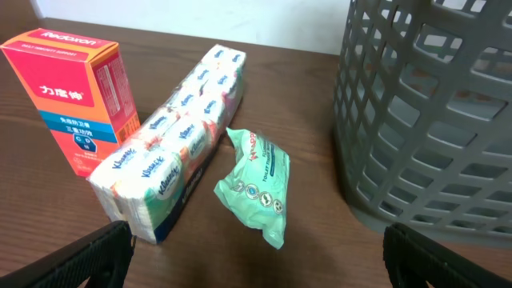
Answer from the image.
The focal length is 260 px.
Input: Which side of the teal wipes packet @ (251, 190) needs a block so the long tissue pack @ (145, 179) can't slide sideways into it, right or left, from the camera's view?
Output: Left.
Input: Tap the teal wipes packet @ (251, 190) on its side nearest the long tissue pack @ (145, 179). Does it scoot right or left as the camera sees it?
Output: Right.
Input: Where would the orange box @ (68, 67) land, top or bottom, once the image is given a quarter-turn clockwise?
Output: Top.
